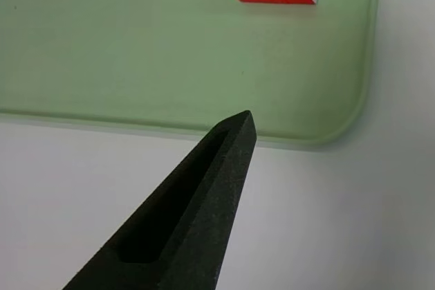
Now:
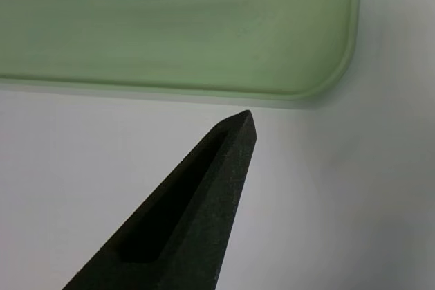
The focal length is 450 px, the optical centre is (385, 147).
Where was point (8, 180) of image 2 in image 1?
[37, 210]
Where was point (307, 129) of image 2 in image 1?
[321, 169]
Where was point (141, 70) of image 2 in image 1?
[167, 111]
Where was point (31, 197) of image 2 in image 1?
[58, 226]
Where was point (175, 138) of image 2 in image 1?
hidden
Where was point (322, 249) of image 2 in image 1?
[333, 282]
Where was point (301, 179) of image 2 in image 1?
[315, 216]
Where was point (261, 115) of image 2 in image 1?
[278, 155]
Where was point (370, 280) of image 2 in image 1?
out of view
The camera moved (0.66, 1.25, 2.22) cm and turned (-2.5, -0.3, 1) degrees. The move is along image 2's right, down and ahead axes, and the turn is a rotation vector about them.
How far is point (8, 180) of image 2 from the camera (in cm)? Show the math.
Match in image 1: (37, 210)
Lens distortion: too large to triangulate
Depth by eye ≈ 29.7 cm
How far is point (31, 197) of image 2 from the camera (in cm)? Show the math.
Match in image 1: (58, 226)
Lens distortion: too large to triangulate
Depth by eye ≈ 29.2 cm
